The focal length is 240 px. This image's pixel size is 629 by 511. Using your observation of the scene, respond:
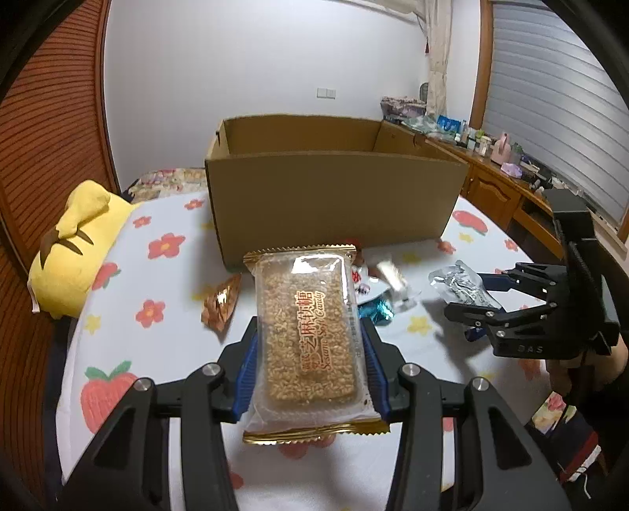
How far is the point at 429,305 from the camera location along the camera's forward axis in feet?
0.764

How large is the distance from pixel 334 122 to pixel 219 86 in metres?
1.707

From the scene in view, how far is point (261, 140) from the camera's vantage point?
0.373 metres

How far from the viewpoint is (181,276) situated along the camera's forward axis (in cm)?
23.7

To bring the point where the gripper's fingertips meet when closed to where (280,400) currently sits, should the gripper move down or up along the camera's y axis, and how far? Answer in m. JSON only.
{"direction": "down", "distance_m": 0.022}

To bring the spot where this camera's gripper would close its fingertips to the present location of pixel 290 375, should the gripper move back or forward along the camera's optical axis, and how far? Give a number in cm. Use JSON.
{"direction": "back", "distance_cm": 3.8}

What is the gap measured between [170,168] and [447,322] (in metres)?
2.213

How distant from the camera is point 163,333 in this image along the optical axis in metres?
0.183

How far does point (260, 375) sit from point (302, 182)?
0.164m

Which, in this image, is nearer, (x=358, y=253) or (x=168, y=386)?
(x=168, y=386)

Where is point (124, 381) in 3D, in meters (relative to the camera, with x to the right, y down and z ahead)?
(-0.161, 0.103, 0.140)

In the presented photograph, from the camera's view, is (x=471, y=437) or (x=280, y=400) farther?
(x=280, y=400)

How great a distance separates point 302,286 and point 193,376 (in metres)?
0.066

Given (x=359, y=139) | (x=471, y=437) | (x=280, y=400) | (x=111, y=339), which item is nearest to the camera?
(x=471, y=437)

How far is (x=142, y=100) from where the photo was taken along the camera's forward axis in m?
1.237

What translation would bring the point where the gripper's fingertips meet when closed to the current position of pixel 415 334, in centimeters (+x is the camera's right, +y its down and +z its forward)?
(9.7, 3.4, 7.5)

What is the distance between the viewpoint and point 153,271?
0.238 meters

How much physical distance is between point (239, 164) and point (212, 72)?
75.97 inches

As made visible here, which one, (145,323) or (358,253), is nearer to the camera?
(145,323)

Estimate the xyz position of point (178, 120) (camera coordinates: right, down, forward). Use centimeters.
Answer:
(-108.1, -113.3, 148.5)

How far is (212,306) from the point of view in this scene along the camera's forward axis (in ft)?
0.619

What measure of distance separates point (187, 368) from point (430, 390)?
0.178 m

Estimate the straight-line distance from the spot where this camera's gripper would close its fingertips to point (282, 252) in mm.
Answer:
42

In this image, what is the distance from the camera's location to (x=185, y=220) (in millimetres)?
317

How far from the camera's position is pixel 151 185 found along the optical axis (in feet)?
3.171

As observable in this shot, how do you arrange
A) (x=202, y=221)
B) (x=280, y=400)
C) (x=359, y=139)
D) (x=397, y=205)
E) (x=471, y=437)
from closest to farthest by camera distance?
(x=471, y=437) < (x=280, y=400) < (x=397, y=205) < (x=202, y=221) < (x=359, y=139)

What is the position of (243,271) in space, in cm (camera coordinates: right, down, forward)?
(-7.4, 1.1, 25.1)
